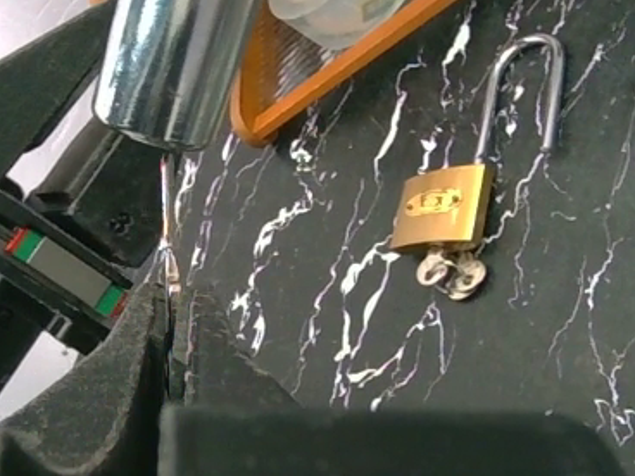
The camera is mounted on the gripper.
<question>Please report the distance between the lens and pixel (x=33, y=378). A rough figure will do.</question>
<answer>around 73 centimetres</answer>
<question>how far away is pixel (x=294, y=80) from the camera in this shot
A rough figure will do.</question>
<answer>around 59 centimetres</answer>
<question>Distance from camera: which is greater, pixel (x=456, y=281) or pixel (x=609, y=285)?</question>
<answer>pixel (x=456, y=281)</answer>
